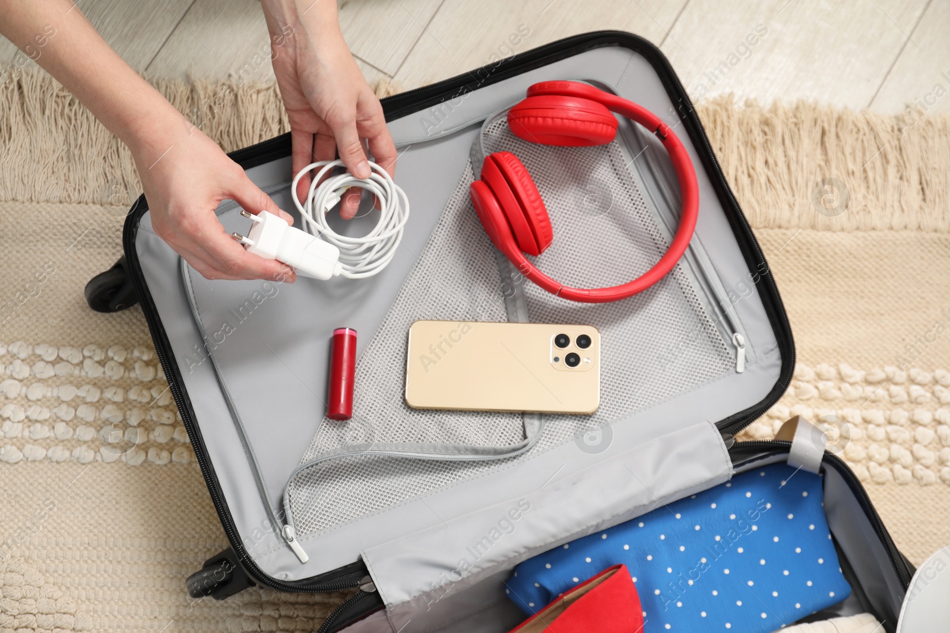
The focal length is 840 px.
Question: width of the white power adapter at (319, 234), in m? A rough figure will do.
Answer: 0.09 m.

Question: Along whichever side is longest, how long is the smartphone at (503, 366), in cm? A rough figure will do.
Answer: 15 cm.

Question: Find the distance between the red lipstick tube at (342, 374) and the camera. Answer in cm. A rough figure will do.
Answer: 64 cm.

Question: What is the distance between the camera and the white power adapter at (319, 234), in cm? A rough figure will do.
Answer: 66 cm.

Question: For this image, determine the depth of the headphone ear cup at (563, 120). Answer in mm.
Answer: 642 mm.

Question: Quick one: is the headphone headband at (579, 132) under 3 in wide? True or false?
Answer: False.

